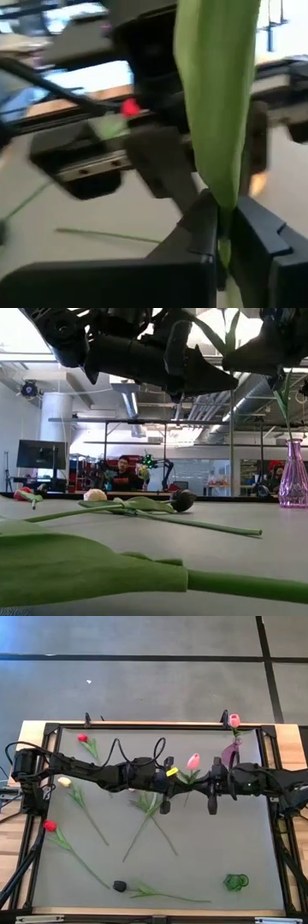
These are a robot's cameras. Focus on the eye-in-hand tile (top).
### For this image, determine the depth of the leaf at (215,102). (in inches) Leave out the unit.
2.9

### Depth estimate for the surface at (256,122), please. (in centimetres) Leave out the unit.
12.4

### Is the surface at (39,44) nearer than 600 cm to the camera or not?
yes

